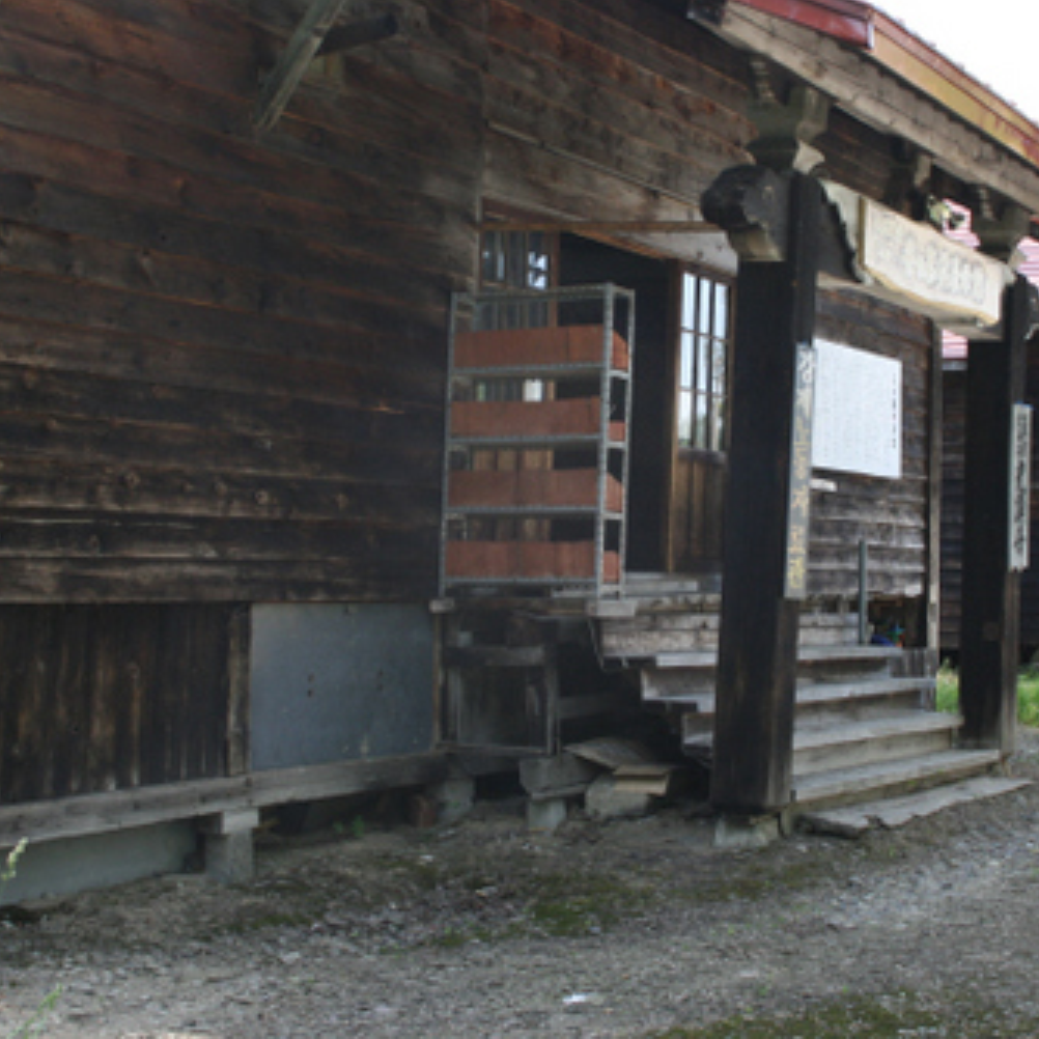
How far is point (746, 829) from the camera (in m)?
7.625
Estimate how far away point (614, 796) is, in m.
8.336
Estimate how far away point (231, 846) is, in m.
7.297
